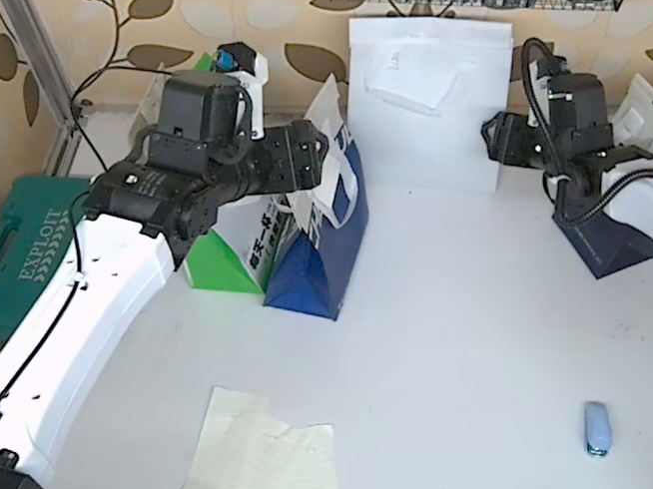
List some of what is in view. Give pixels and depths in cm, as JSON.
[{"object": "receipt paper", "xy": [308, 478], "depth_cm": 85.9}, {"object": "green plastic tool case", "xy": [27, 204], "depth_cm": 105.0}]
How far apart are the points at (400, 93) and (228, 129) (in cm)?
48.6
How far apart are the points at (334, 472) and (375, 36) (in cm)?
57.3
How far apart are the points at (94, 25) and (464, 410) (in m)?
0.80
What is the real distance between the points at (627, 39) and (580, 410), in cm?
58.3
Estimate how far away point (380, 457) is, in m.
0.87
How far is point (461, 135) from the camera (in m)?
0.93
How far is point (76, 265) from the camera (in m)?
0.50
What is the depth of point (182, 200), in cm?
54.7
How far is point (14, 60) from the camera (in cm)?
113.2
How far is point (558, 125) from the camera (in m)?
0.84
